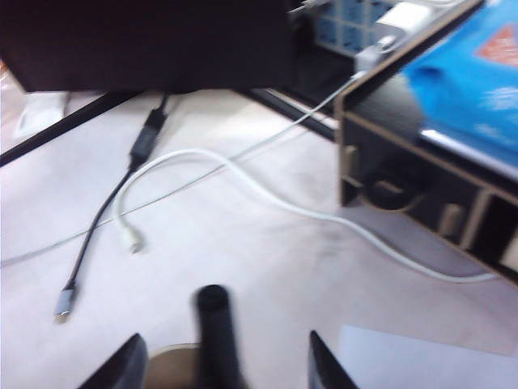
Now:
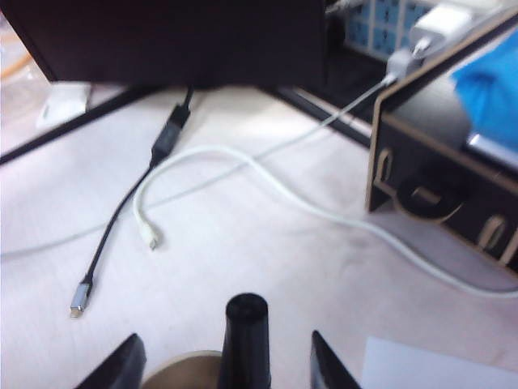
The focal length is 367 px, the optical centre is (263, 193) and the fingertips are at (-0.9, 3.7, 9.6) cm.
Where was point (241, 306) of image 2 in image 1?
[208, 296]
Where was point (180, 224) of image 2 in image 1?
[160, 227]
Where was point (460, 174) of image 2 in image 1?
[418, 165]
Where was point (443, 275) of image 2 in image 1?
[411, 263]
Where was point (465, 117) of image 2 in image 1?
[421, 110]
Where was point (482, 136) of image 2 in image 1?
[436, 127]
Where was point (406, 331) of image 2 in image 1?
[380, 318]
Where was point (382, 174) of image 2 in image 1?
[350, 169]
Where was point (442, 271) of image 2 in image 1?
[410, 260]
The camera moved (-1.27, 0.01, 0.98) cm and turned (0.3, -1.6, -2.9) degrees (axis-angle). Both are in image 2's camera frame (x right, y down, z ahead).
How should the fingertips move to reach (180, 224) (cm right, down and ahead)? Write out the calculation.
In image 1: (160, 227)
Lens distortion: small
Corrected for the turn = (160, 227) rotated by (-0.3, 1.6, 2.9) degrees = (169, 224)
Parallax in x = 169 − 180 = -11 px
Pixels from centre = 169 − 263 = -94 px
Depth = (focal length × move right − pixels from centre × move ahead) / parallax = (367 × (-1.27) − (-94) × 0.98) / (-11) = (-466.09 − (-92.12)) / (-11) = -373.97 / (-11) = 34.0 cm
Right of the camera = (x − centre x) × depth / focal length = (180 − 263) × 34.0 / 367 = -7.7 cm
Down from the camera = (y − centre y) × depth / focal length = (224 − 193) × 34.0 / 367 = 2.9 cm
Offset = (right, down, depth) − fingertips = (-7.7, 2.9, 34.0) − (-0.9, 3.7, 9.6) = (-6.8, -0.8, 24.4) cm
Between the fingers? no
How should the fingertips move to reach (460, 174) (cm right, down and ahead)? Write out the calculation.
In image 1: (418, 165)
Lens distortion: small
Corrected for the turn = (418, 165) rotated by (-0.3, 1.6, 2.9) degrees = (431, 175)
Parallax in x = 431 − 460 = -29 px
Pixels from centre = 431 − 263 = 168 px
Depth = (focal length × move right − pixels from centre × move ahead) / parallax = (367 × (-1.27) − 168 × 0.98) / (-29) = (-466.09 − 164.64) / (-29) = -630.73 / (-29) = 21.7 cm
Right of the camera = (x − centre x) × depth / focal length = (460 − 263) × 21.7 / 367 = 11.6 cm
Down from the camera = (y − centre y) × depth / focal length = (174 − 193) × 21.7 / 367 = -1.1 cm
Offset = (right, down, depth) − fingertips = (11.6, -1.1, 21.7) − (-0.9, 3.7, 9.6) = (12.5, -4.8, 12.1) cm
Between the fingers? no
